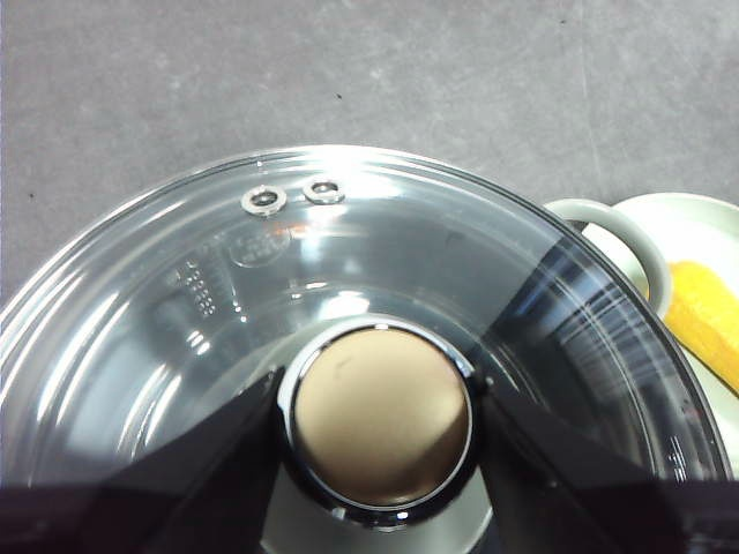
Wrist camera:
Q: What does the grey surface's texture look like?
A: mottled, with small dark specks
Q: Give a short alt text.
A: Clear pot lid seen from above
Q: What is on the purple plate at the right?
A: The plate is pale green, not purple, and a yellow object is on it.
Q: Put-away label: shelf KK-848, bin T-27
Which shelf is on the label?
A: KK-848
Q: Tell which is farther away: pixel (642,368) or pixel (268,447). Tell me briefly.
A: pixel (642,368)
